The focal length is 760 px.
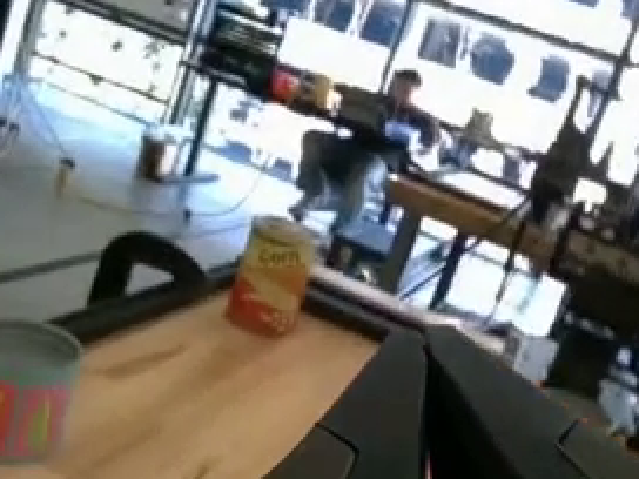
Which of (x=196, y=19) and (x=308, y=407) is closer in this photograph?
(x=308, y=407)

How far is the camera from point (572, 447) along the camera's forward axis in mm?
69

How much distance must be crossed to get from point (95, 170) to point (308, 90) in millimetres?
1311

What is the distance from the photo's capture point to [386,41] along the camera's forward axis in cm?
419.9

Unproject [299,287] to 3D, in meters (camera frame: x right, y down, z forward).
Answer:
(-0.018, 0.044, 0.705)

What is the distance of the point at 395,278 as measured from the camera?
215.9 centimetres

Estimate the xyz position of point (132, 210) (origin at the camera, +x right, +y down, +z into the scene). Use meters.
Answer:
(-0.947, -0.151, 3.921)

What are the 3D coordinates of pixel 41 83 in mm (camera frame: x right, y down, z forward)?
(-1635, -921, 4531)

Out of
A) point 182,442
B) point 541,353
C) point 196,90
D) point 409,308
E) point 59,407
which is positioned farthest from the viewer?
point 196,90

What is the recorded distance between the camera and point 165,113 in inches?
173.71

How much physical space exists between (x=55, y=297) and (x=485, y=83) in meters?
2.520

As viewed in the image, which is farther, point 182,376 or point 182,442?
point 182,376

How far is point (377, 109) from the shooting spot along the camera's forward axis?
371.8cm

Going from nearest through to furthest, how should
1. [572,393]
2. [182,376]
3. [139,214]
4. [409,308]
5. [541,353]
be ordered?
[182,376] < [572,393] < [541,353] < [409,308] < [139,214]

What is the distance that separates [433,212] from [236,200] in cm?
253.4

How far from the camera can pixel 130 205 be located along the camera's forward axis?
3.954 meters

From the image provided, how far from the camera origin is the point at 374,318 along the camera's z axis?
2.636 ft

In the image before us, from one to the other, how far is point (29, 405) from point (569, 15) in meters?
4.036

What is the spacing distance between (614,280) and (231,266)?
43.7cm

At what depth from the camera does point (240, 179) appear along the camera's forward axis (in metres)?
4.457

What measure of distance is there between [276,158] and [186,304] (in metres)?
3.690

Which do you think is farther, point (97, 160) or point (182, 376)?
point (97, 160)

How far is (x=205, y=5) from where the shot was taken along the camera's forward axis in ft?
13.399
